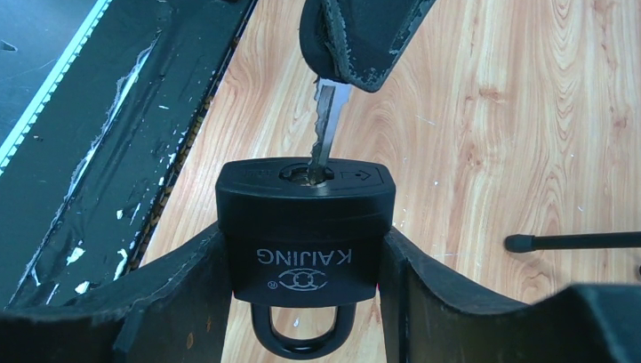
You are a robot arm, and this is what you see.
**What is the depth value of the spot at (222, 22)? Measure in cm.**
about 39.4 centimeters

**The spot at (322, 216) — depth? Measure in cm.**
about 11.4 centimeters

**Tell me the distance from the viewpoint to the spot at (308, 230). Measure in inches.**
about 4.6 inches

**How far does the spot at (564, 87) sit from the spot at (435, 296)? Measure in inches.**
about 19.9 inches

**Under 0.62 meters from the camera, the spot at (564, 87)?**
yes

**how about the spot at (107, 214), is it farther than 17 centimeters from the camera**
yes

